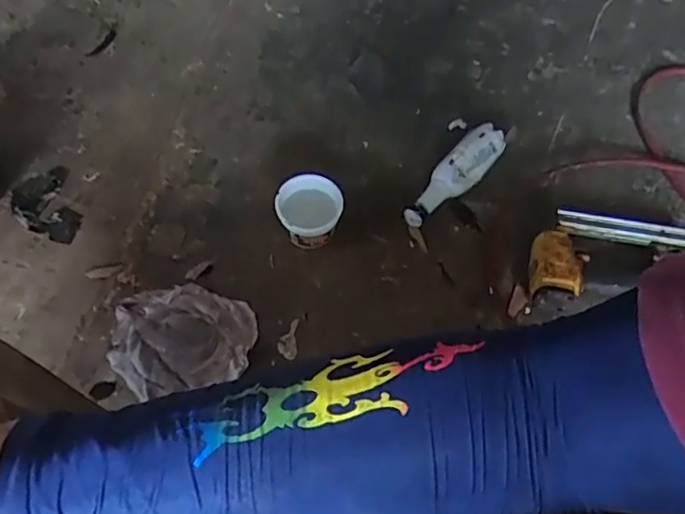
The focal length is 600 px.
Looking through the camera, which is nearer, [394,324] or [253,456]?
[253,456]

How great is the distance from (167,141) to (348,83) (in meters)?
0.33

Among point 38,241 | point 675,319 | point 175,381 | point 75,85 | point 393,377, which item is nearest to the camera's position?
point 675,319

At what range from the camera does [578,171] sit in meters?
0.93

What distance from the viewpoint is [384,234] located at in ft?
2.94

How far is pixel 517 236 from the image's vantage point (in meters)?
0.91

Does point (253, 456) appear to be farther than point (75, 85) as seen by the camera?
No

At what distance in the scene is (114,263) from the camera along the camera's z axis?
873 millimetres

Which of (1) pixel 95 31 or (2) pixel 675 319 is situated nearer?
(2) pixel 675 319

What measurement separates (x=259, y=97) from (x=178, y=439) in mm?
883

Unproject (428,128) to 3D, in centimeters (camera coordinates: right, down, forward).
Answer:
(14.3, -21.5, 100.0)

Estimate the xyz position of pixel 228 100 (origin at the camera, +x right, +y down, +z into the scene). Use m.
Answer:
(-0.201, -0.275, 1.038)

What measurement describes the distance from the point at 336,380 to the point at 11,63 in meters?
1.07

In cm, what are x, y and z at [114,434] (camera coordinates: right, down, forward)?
(-9.2, 7.2, 23.9)

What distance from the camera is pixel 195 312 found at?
83.1cm

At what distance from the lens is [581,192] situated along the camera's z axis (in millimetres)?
943

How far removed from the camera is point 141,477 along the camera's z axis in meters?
0.23

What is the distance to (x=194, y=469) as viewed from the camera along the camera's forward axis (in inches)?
9.31

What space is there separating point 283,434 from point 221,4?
3.629 ft

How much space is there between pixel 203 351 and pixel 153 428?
57.8cm

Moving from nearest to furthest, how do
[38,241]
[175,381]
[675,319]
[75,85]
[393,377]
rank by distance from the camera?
[675,319] → [393,377] → [175,381] → [38,241] → [75,85]

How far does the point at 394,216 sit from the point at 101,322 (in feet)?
1.47

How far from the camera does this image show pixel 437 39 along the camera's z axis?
3.461 ft
